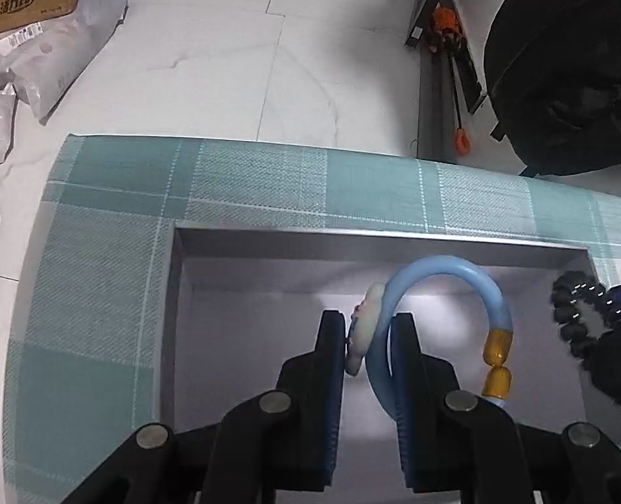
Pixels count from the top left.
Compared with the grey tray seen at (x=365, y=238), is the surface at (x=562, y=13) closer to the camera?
No.

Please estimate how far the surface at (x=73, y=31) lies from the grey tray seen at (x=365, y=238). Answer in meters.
0.869 m.

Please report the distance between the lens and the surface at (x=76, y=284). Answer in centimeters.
17.0 cm.

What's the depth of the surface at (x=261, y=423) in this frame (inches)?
2.9 in.

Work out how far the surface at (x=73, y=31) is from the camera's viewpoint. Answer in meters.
0.647 m.

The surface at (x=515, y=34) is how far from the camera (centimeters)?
41.3 cm.

